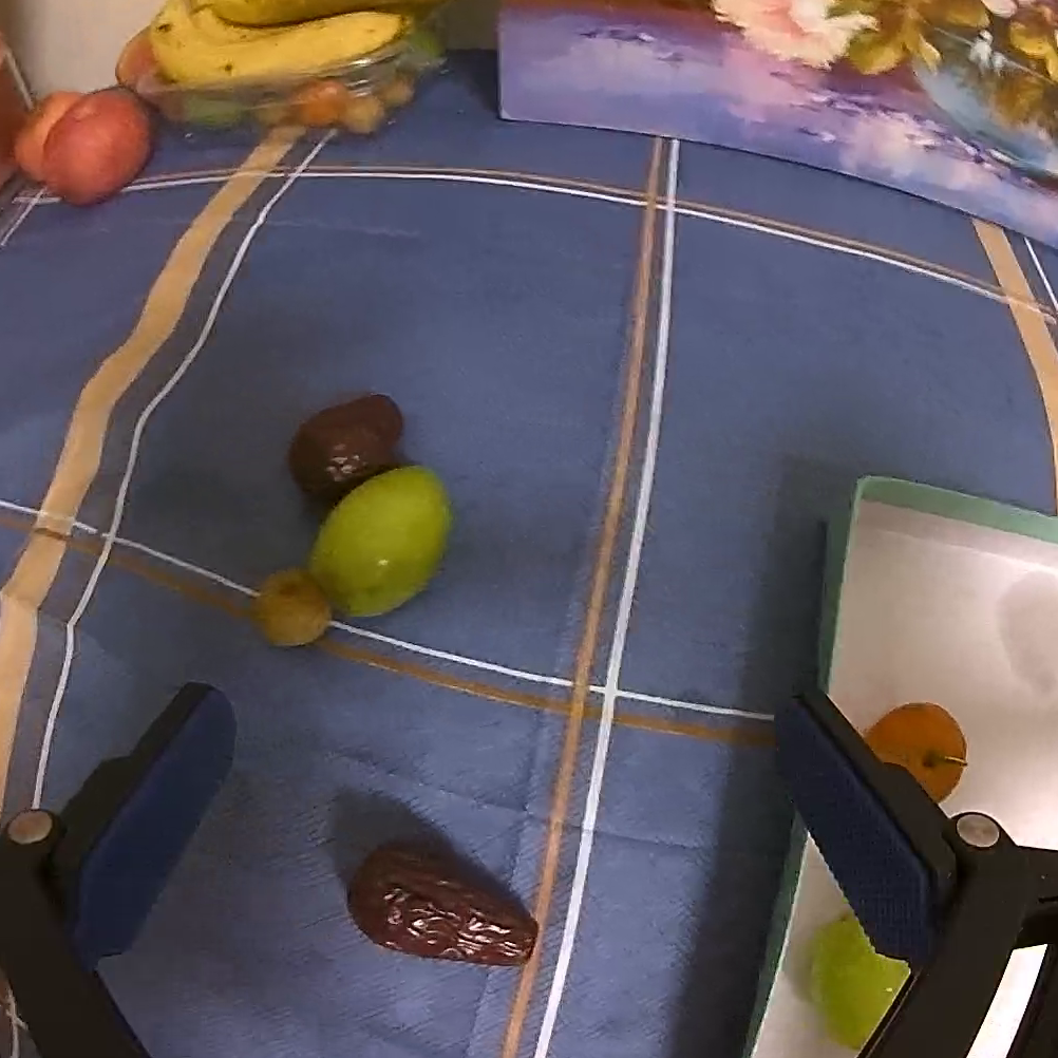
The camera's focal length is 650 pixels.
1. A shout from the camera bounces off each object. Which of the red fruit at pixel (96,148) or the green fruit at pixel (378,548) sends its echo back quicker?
The green fruit
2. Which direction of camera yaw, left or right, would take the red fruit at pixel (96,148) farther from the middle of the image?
Right
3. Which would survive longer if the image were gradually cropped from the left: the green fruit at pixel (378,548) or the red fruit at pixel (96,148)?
The green fruit
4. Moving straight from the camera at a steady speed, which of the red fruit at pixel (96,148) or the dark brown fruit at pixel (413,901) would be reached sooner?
The dark brown fruit
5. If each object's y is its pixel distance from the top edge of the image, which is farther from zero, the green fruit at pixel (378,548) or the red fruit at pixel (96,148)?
The green fruit
